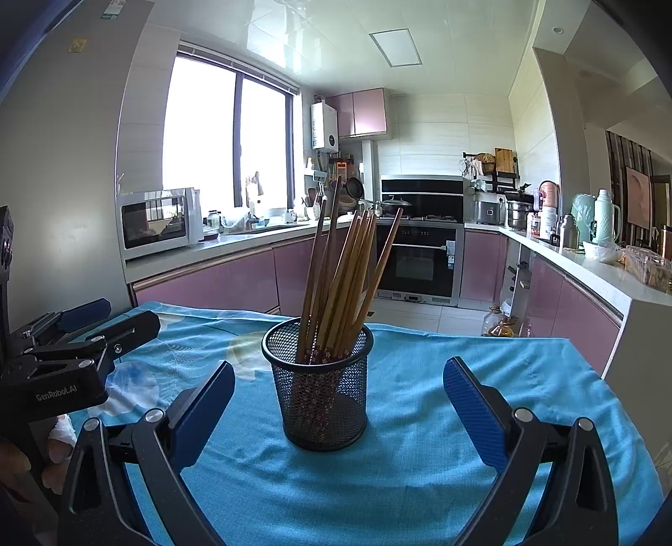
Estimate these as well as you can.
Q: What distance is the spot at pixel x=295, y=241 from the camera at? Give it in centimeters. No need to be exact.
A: roughly 140 cm
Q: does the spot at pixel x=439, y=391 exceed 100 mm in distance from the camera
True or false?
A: true
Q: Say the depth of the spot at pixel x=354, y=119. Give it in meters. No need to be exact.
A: roughly 2.35 m
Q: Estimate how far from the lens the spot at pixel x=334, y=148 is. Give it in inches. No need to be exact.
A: roughly 97 in
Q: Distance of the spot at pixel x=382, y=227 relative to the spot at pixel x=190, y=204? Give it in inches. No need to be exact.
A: roughly 70 in
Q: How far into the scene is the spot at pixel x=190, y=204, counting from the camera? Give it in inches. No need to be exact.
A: roughly 35 in
